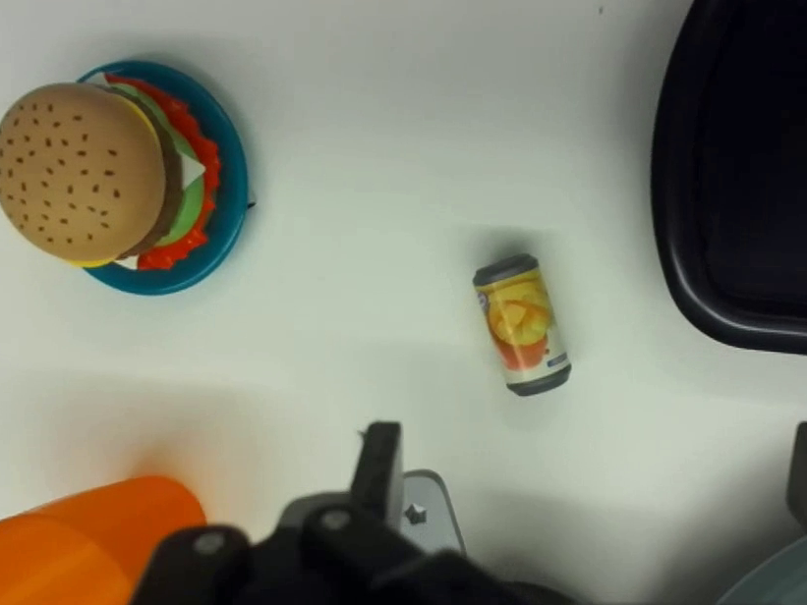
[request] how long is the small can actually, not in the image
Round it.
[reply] 5 cm.
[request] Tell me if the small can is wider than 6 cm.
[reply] No.
